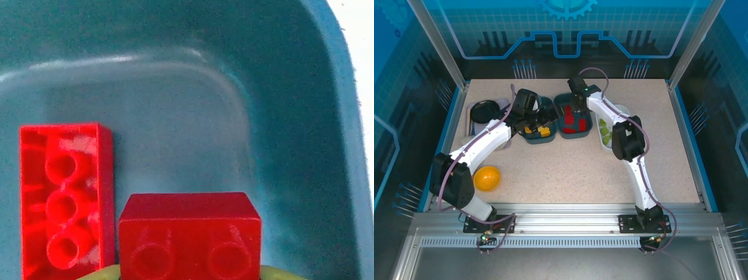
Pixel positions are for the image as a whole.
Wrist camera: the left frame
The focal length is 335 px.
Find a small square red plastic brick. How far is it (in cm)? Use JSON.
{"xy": [190, 247], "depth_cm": 7.1}
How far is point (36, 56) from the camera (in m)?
0.139
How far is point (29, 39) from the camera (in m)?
0.129
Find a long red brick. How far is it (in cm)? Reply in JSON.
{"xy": [64, 204], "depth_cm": 13.0}
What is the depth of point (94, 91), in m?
0.148
